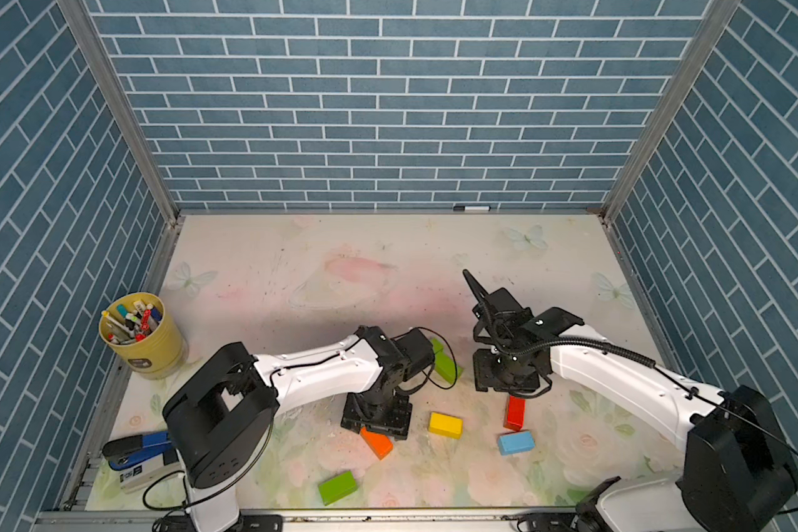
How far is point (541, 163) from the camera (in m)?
1.15
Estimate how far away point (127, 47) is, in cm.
93.0
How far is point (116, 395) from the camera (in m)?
0.95
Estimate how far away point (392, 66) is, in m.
0.96
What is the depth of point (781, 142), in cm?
75.2
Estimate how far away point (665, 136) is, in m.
1.05
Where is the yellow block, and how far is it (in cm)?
(439, 424), 85.9 cm
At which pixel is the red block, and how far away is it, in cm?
(514, 415), 87.7 cm
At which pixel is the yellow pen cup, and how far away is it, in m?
(137, 327), 0.899 m
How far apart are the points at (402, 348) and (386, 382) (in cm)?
8.7
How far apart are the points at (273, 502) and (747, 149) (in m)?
1.04
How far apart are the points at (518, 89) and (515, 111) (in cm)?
5.3
